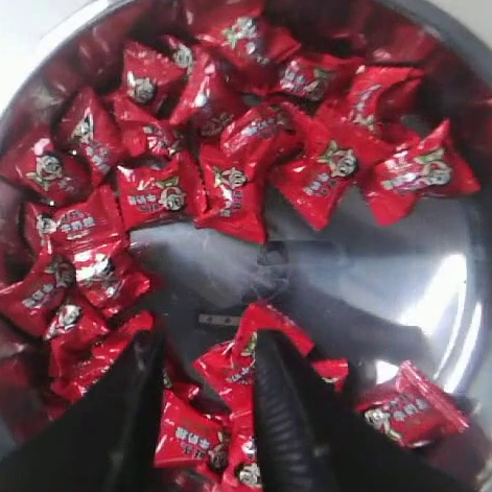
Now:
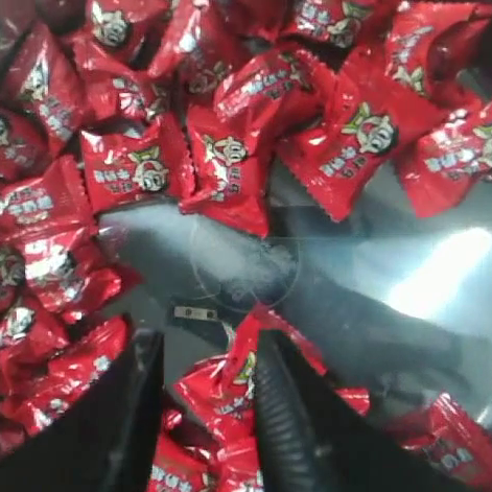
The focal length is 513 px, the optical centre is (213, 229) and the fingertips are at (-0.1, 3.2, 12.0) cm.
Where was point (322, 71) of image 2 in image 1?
[301, 118]
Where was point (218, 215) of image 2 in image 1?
[225, 228]
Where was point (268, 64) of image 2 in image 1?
[261, 113]
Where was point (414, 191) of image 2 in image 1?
[374, 206]
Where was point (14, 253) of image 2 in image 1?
[65, 261]
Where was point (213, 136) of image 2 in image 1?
[220, 167]
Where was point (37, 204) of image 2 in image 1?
[82, 223]
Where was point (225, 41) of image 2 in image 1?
[227, 97]
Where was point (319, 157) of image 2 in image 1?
[301, 181]
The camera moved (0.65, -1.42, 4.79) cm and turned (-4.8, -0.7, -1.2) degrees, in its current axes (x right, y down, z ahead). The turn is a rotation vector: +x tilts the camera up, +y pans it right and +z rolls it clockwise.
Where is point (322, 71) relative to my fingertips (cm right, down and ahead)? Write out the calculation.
Same point in image 1: (301, 118)
Lens distortion: small, but the point shifts too little to triangulate reliably
Depth ≈ 16.2 cm
Right of the camera = (x - centre x) · depth / focal length = (322 - 213) · 16.2 / 513 = 3.4 cm
Down from the camera = (y - centre y) · depth / focal length = (71 - 229) · 16.2 / 513 = -5.0 cm
Offset = (right, down, depth) - fingertips = (3.4, -5.0, 16.2) - (-0.1, 3.2, 12.0) = (3.5, -8.2, 4.2) cm
Is that point where the fingertips would close? no
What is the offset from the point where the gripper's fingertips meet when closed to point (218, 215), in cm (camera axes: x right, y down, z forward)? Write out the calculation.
Same point in image 1: (225, 228)
Lens distortion: small
Corrected for the turn = (225, 228) rotated by (4.8, 0.7, 1.2) degrees = (232, 185)
Shift in y = 185 - 215 = -30 px
Pixels from centre = 185 - 229 = -44 px
Depth = (focal length · move down - pixels from centre · move ahead) / shift = (513 · (-1.42) - (-44) · 4.79) / (-30) = (-728.46 - (-210.76)) / (-30) = -517.7 / (-30) = 17.3 cm
Right of the camera = (x - centre x) · depth / focal length = (218 - 213) · 17.3 / 513 = 0.2 cm
Down from the camera = (y - centre y) · depth / focal length = (215 - 229) · 17.3 / 513 = -0.5 cm
Offset = (right, down, depth) - fingertips = (0.2, -0.5, 17.3) - (-0.1, 3.2, 12.0) = (0.3, -3.7, 5.3) cm
Is that point where the fingertips would close? no
